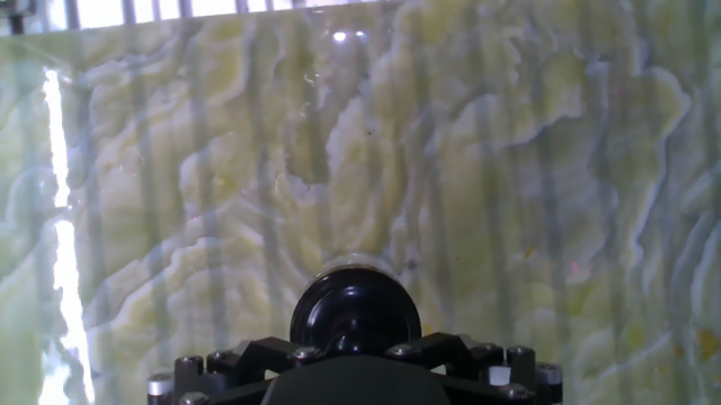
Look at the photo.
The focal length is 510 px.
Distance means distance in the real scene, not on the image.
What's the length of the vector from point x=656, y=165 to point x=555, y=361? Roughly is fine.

0.16 metres.

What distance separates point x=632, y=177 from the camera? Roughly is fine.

0.36 metres.

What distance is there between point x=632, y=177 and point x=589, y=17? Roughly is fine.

0.12 metres.

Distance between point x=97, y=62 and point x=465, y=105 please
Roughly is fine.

0.26 metres.

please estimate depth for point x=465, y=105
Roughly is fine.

0.36 metres.

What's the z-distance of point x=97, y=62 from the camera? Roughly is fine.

0.36 metres.

